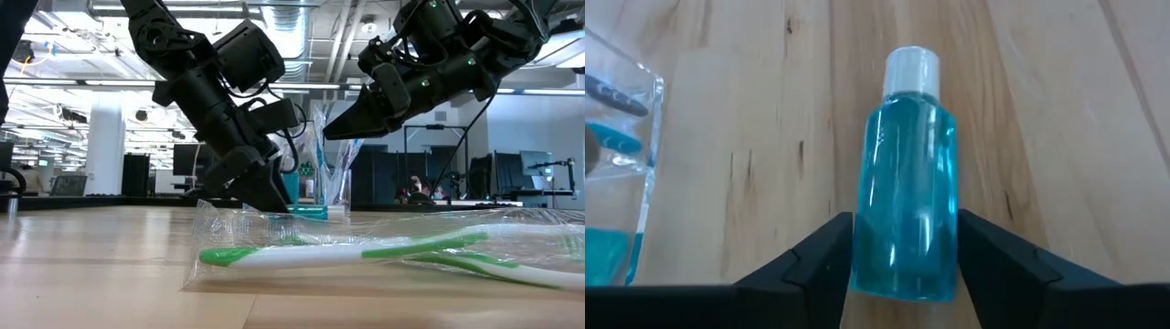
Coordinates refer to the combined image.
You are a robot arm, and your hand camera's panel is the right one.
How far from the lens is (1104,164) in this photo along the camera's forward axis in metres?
0.103

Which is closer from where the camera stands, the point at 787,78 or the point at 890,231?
the point at 890,231

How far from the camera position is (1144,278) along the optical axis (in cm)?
9.2

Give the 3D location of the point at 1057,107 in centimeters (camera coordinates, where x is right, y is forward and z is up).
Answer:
(6.8, 11.2, 2.3)

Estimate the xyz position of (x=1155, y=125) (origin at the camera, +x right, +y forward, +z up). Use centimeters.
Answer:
(9.7, 10.2, 1.5)

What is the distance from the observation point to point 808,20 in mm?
151

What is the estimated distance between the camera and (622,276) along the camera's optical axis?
13.1 cm

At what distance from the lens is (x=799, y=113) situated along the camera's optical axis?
0.137 metres

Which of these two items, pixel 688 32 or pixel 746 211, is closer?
pixel 746 211

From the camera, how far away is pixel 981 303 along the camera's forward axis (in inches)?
3.32

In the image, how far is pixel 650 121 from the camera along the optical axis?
6.05 inches

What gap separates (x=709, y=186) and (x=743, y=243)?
0.033 metres

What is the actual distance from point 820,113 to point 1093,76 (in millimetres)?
111

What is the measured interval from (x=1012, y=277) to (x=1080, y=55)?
9.6 cm

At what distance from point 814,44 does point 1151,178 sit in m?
0.148

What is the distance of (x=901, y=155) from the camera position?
9.4cm

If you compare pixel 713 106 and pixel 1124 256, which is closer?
pixel 1124 256
